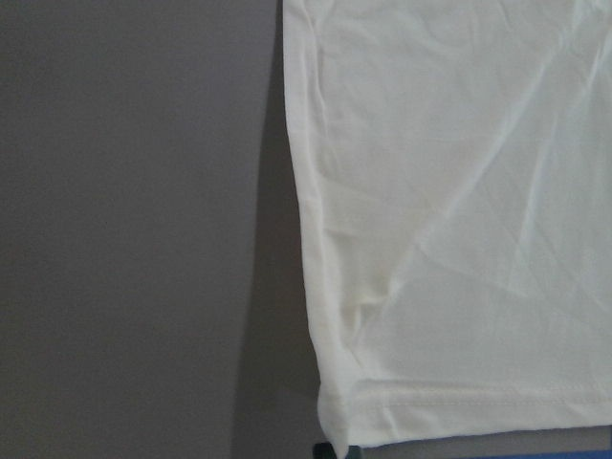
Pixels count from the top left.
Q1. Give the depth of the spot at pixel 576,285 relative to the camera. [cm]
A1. 23 cm.

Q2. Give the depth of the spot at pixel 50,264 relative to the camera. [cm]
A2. 17 cm.

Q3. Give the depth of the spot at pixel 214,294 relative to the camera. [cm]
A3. 19 cm.

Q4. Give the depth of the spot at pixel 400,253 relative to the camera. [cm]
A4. 21 cm.

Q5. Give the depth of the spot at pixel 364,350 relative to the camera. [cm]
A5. 20 cm.

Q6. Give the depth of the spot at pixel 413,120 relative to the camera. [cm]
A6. 21 cm.

